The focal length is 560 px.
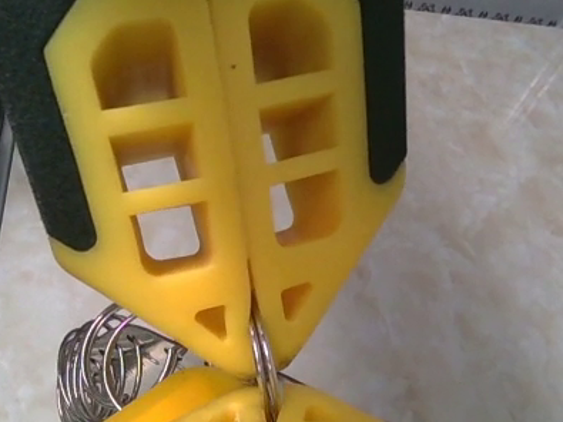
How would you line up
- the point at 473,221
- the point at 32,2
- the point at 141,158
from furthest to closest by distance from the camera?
the point at 473,221
the point at 141,158
the point at 32,2

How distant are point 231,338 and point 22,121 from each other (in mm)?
44

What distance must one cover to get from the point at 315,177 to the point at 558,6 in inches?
34.00

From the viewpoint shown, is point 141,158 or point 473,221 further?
point 473,221

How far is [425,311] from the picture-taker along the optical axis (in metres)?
0.427

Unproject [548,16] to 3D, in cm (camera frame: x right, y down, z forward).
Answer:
(38.9, -28.5, 81.9)

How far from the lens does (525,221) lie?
510 millimetres

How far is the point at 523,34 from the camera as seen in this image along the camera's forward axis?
715 mm

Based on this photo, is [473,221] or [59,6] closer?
[59,6]

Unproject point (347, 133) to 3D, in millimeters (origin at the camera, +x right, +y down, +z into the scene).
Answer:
(9, -11, 82)

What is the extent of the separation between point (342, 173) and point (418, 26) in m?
0.641

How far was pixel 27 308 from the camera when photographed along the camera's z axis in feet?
1.166

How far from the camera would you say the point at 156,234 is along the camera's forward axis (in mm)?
410

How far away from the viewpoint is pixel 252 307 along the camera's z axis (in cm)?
8.9

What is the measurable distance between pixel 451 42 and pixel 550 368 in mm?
398

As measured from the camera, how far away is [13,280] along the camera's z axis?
0.364m

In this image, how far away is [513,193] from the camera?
529 millimetres

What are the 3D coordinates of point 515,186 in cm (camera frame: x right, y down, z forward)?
(22.2, -2.4, 53.5)

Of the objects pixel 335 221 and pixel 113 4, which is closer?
pixel 113 4

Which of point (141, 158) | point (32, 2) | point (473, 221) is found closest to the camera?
point (32, 2)

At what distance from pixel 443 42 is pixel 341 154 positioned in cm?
63.4

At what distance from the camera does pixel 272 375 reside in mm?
86

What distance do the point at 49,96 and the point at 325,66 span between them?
3.7 centimetres
